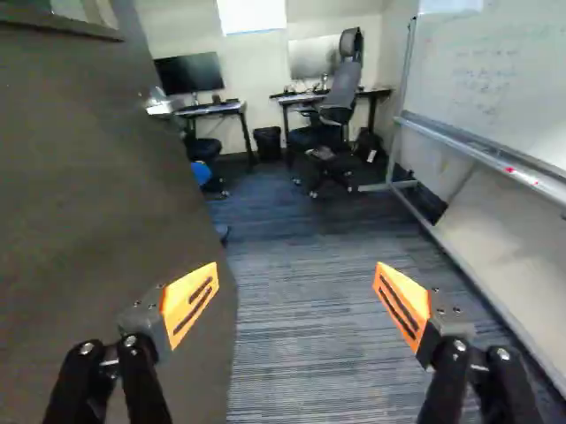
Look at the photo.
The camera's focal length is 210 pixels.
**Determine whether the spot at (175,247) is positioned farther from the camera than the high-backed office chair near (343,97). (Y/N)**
N

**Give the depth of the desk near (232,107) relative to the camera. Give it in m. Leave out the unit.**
2.387

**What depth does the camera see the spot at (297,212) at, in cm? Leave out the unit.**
188.3

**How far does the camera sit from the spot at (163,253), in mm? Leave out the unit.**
560

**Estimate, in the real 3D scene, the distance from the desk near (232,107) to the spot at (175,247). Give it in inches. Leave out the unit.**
88.6

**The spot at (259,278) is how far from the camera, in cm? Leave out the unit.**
132.2

